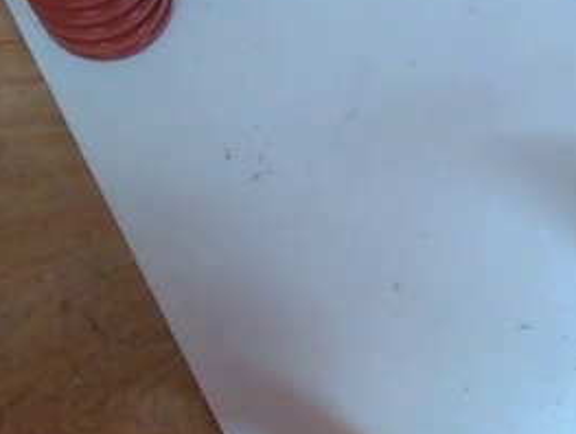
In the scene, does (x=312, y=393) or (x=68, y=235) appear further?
(x=68, y=235)

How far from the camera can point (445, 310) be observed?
187mm

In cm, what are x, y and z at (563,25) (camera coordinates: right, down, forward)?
(6.5, -4.5, 19.6)

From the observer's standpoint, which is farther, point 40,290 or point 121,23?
point 40,290

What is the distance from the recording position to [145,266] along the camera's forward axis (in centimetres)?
19.1

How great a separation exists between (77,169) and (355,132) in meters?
0.066

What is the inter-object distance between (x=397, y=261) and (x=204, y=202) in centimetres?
4.4

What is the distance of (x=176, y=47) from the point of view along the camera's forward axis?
19.9 cm

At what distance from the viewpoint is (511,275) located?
0.617ft

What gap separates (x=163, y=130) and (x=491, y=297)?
3.23 inches

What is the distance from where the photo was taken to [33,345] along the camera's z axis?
199 millimetres

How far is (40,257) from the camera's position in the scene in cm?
20.3

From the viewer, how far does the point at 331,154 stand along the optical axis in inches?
7.66

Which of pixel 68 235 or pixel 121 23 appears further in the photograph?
pixel 68 235

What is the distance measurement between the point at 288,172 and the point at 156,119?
31 mm

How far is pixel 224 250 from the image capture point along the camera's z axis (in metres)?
0.190

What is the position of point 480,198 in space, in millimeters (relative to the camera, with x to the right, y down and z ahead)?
(44, -4, 191)

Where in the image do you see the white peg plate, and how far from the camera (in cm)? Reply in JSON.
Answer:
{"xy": [384, 167], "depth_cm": 19.4}
